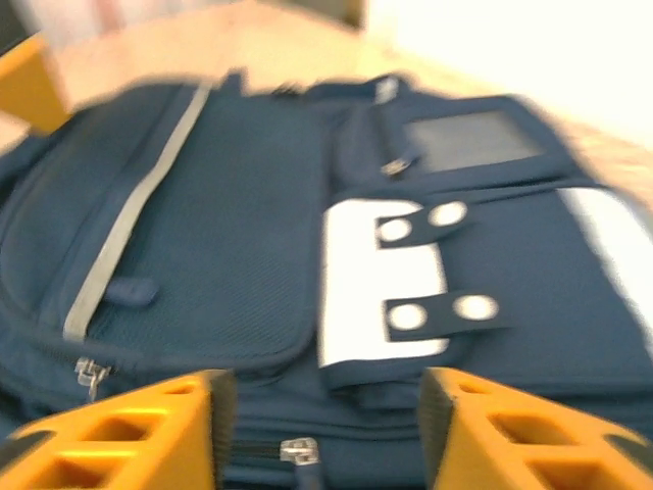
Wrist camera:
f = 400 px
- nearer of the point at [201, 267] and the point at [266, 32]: The point at [201, 267].
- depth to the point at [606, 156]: 43.1 cm.
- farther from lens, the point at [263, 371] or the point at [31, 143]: The point at [31, 143].
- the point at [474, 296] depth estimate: 19.7 cm.
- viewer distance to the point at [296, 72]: 54.6 cm.
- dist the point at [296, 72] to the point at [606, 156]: 39.2 cm.
